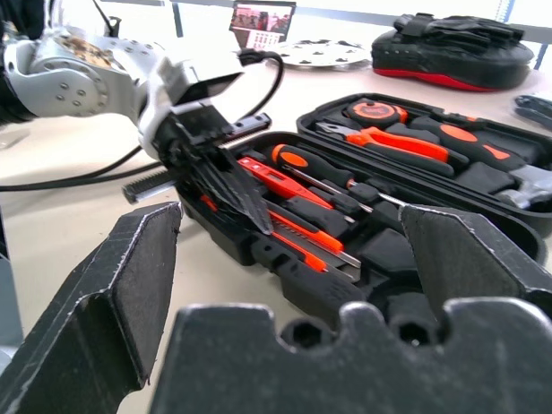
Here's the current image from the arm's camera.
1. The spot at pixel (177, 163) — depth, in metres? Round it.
0.25 metres
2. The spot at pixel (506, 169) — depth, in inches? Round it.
11 inches
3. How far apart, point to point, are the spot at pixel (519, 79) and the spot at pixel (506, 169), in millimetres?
323 millimetres
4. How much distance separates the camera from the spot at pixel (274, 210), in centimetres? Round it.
25 centimetres
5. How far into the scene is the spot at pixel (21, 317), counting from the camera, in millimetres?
218 millimetres
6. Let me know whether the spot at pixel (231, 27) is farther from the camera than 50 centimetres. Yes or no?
yes
